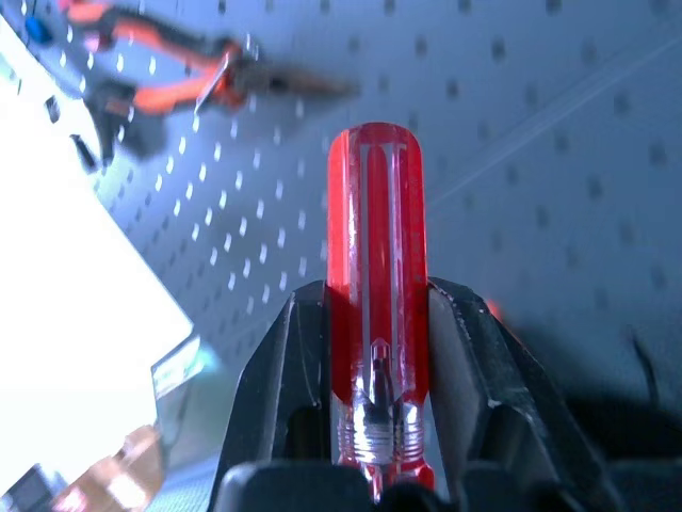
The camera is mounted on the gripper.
Operator: Hey, which is nearer the camera, point [330, 107] or the red-handled screwdriver located at [379, 245]?
A: the red-handled screwdriver located at [379, 245] B: point [330, 107]
Robot: A
Operator: Which sits further from the lens, point [639, 44] or point [264, 248]?
A: point [264, 248] B: point [639, 44]
Robot: A
Operator: From where this photo was taken, how far away is point [664, 60]?
A: 0.28 meters B: 0.15 meters C: 0.08 meters D: 0.04 meters
Robot: B
Operator: Depth-wise, how much farther is point [141, 225] than point [389, 161]?
A: 0.25 meters B: 0.48 meters
Robot: A
Operator: What's the depth to point [491, 400]?
A: 0.06 meters B: 0.12 meters C: 0.22 meters D: 0.40 meters
Robot: A
Operator: Determine the distance from the red-handled screwdriver located at [379, 245] to point [389, 161].
A: 0.02 meters B: 0.01 meters
Robot: A
Operator: Point [264, 248] and point [639, 44]: distance?
A: 0.22 meters B: 0.41 meters
Robot: A
Operator: how far away is point [491, 400] from point [664, 60]
A: 0.11 meters B: 0.16 meters
Robot: B
